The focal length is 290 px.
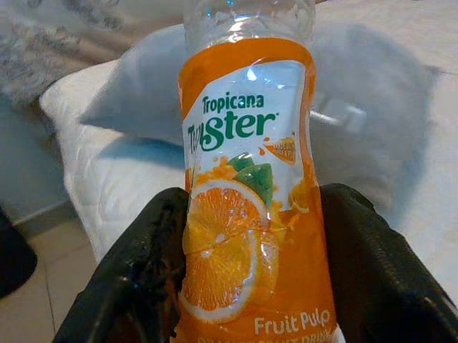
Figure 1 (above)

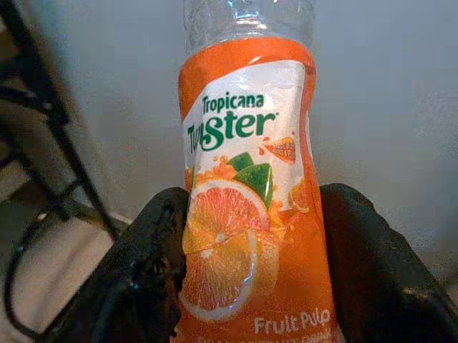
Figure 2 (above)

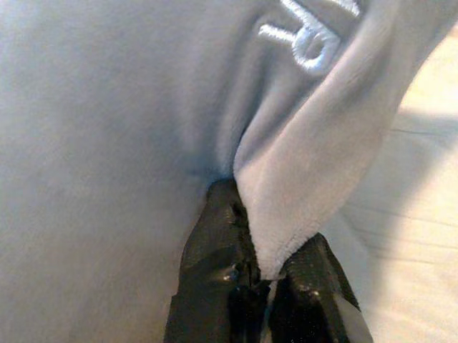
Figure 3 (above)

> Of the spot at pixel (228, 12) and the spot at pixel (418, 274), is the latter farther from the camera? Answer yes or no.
yes
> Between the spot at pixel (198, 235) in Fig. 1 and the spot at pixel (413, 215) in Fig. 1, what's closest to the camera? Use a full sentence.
Of the spot at pixel (198, 235) in Fig. 1 and the spot at pixel (413, 215) in Fig. 1, the camera is closer to the spot at pixel (198, 235) in Fig. 1.
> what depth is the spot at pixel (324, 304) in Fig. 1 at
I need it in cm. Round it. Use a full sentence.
The camera is separated from the spot at pixel (324, 304) in Fig. 1 by 7 centimeters.
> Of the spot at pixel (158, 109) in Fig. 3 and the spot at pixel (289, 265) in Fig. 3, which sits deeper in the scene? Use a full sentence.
Given the spot at pixel (158, 109) in Fig. 3 and the spot at pixel (289, 265) in Fig. 3, the farther one from the lens is the spot at pixel (158, 109) in Fig. 3.
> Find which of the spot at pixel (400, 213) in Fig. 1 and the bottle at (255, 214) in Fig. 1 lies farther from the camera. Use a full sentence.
Between the spot at pixel (400, 213) in Fig. 1 and the bottle at (255, 214) in Fig. 1, the greater distance from the camera belongs to the spot at pixel (400, 213) in Fig. 1.
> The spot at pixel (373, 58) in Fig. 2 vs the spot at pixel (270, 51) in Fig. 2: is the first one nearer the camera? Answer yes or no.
no
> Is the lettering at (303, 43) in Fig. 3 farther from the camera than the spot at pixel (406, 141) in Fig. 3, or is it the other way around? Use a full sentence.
Of the lettering at (303, 43) in Fig. 3 and the spot at pixel (406, 141) in Fig. 3, the one with the larger depth is the spot at pixel (406, 141) in Fig. 3.
